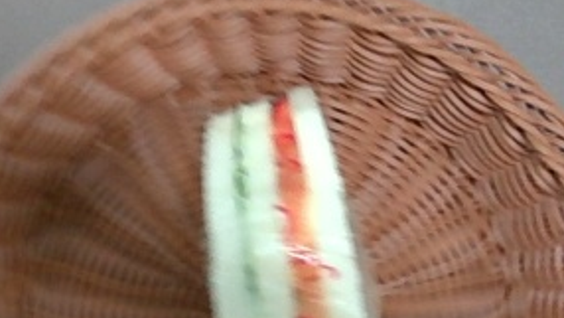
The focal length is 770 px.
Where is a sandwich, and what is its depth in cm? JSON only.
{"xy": [292, 299], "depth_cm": 25.4}
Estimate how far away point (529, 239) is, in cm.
32.3
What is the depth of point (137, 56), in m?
0.304
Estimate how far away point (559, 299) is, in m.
0.317
